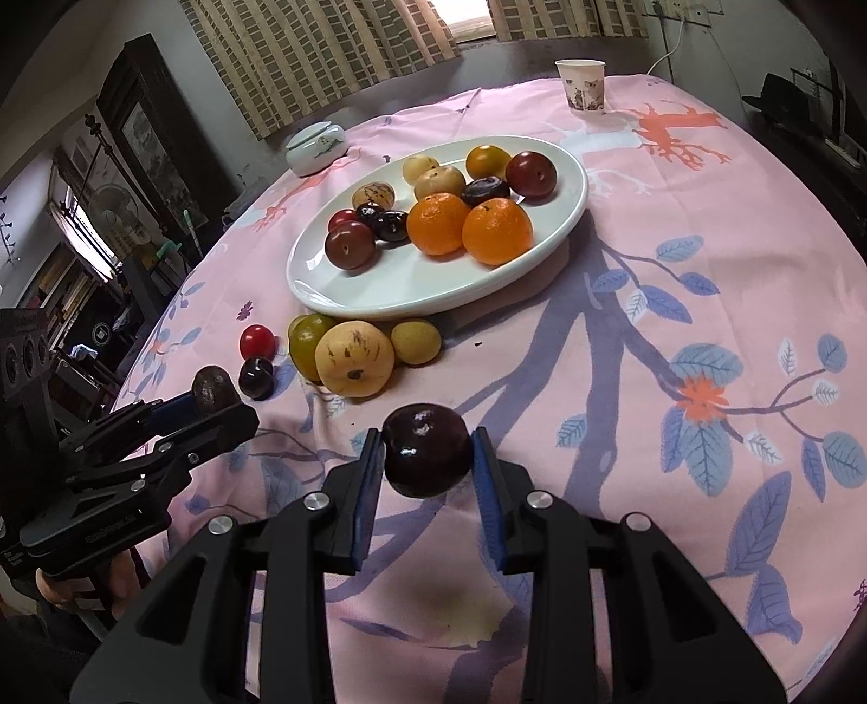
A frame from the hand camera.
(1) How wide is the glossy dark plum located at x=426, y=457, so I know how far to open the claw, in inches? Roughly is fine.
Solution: I'd estimate 1in.
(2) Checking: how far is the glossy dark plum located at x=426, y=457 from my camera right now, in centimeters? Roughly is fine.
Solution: Depth: 10cm.
